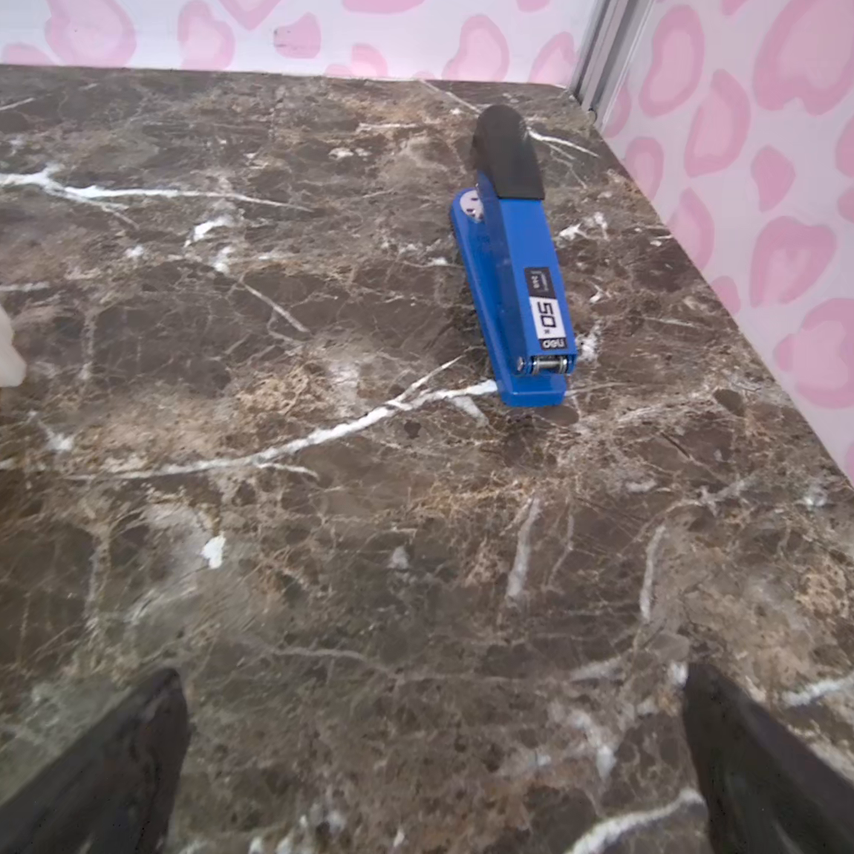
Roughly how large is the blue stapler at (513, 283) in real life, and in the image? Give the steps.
Real size ≈ 14.8 cm
Opposite edges: (479, 116), (539, 405)
Size in pixels = √((539 − 479)² + (405 − 116)²) = 295 px
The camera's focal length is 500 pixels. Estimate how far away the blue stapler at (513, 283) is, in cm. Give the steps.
Distance from the camera = focal length × real size ÷ size in pixels = 500 × 14.8 ÷ 295 = 25.1 cm
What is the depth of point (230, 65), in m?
0.399
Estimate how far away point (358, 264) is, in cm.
27.7
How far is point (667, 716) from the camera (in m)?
0.177
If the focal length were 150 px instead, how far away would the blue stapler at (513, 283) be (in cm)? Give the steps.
Distance from the camera = focal length × real size ÷ size in pixels = 150 × 14.8 ÷ 295 = 7.5 cm
